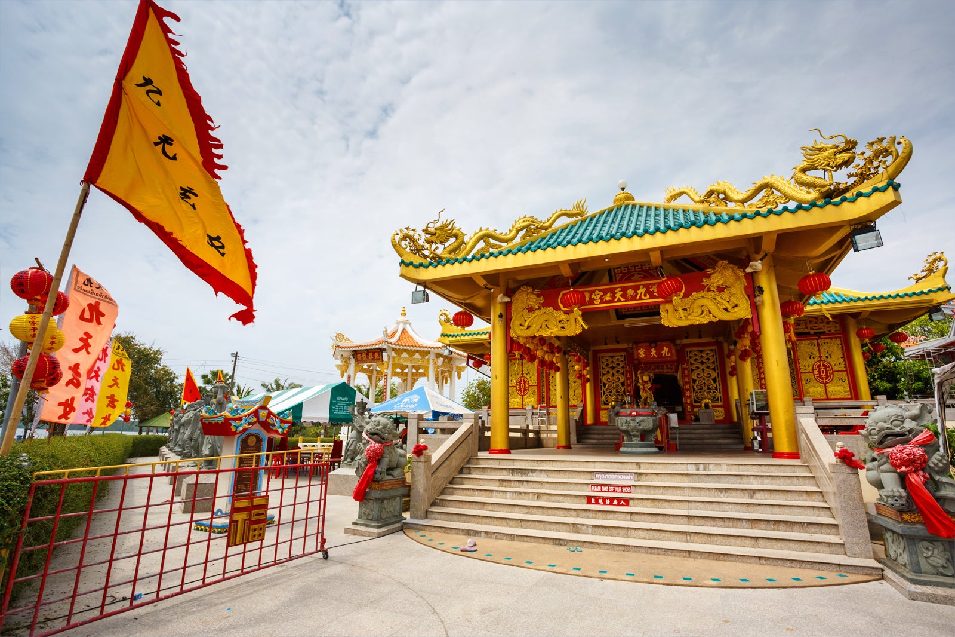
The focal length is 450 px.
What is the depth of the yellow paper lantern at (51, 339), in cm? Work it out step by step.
Endpoints: (61, 330), (45, 354)
Real size ≈ 30.7 cm
Apparent size = sqrt((61 - 45)^2 + (354 - 330)^2) = 29 px
Distance = focal length * real size / apparent size = 450 * 30.7 / 29 = 476.4 cm
